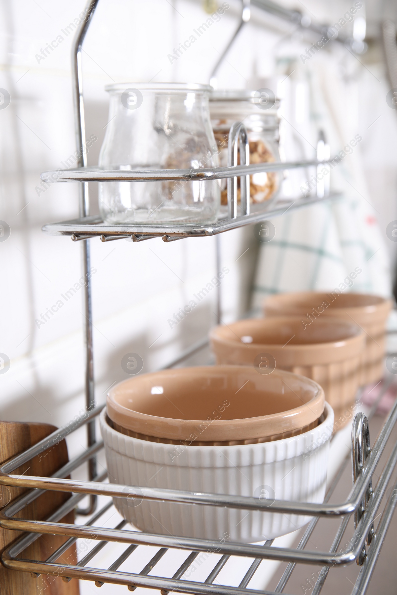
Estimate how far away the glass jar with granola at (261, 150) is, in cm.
67.2
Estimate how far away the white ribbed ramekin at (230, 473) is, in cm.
55.1
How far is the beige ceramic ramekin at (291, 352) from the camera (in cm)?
68.1
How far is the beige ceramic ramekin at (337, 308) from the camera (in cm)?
76.3
